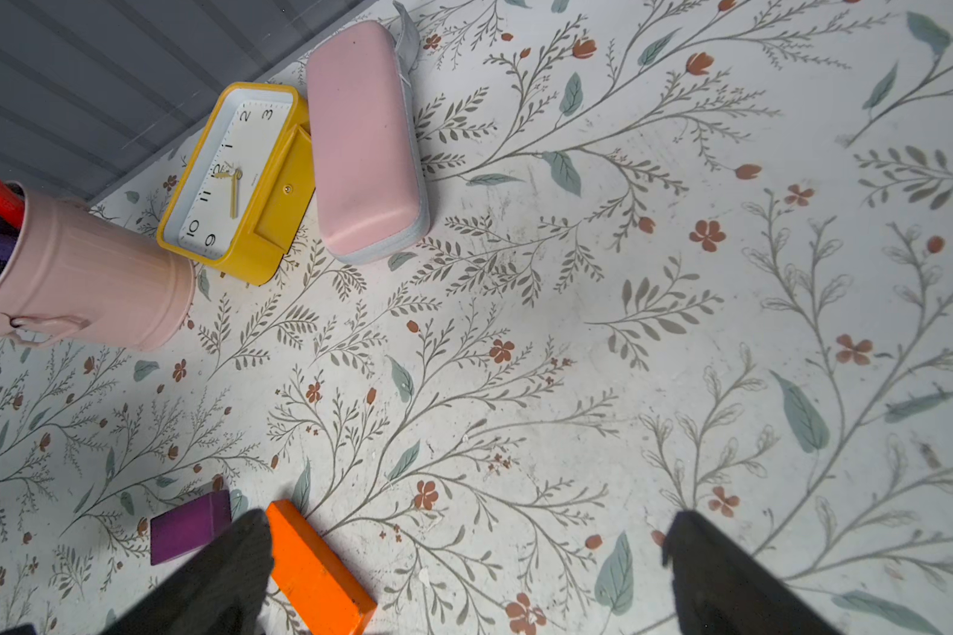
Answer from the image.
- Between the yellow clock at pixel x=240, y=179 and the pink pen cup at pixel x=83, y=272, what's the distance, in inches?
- about 4.7 in
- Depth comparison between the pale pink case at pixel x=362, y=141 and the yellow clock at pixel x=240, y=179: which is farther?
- the yellow clock
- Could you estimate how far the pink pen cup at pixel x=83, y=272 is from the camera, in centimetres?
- about 28.4 cm
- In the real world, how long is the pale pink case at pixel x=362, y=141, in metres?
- about 0.170 m
